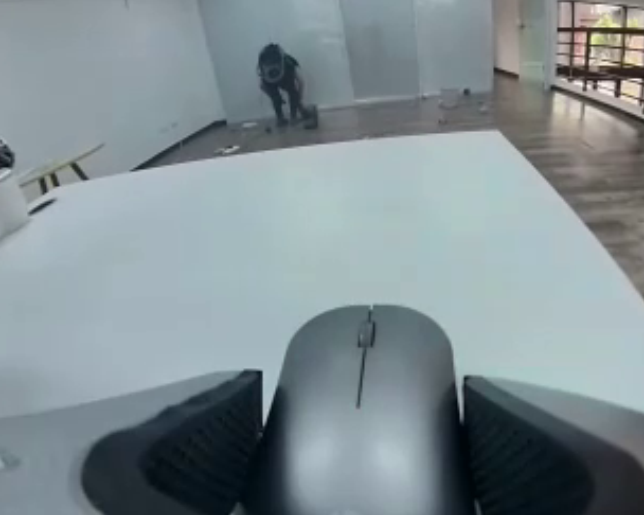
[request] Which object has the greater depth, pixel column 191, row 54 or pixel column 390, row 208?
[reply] Pixel column 191, row 54
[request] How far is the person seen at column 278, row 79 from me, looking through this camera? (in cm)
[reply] 326.2cm
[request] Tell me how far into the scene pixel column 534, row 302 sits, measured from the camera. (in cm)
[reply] 15.4cm
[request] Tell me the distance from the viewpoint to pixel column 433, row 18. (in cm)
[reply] 318.6cm
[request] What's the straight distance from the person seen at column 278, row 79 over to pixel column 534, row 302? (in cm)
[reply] 374.3cm
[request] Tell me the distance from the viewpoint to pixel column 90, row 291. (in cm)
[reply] 24.3cm
